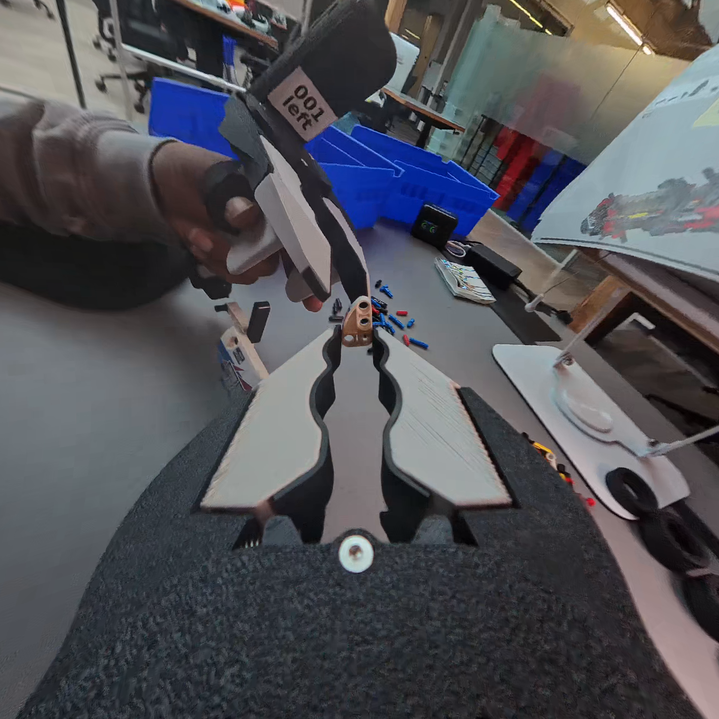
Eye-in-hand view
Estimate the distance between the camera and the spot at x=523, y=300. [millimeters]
567
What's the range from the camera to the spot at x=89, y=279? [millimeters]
235
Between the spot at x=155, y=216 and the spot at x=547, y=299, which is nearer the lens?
spot at x=155, y=216
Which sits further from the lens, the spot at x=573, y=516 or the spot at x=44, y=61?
spot at x=44, y=61
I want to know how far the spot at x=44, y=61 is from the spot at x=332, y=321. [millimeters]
4006
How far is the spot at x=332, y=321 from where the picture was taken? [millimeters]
329
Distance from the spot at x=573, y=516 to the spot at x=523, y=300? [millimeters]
589
